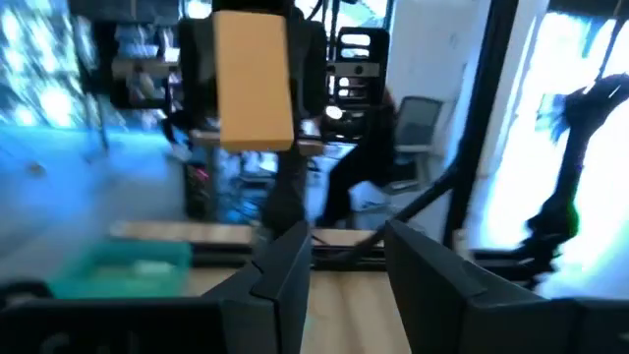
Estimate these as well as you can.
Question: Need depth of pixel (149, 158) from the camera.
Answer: The depth is 4.10 meters.

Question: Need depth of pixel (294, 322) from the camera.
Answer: The depth is 0.08 meters.

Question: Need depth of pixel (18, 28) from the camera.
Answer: The depth is 3.52 meters.

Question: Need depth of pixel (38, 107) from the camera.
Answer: The depth is 3.80 meters.

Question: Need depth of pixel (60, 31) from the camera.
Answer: The depth is 3.63 meters.

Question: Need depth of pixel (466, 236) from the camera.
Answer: The depth is 0.69 meters.

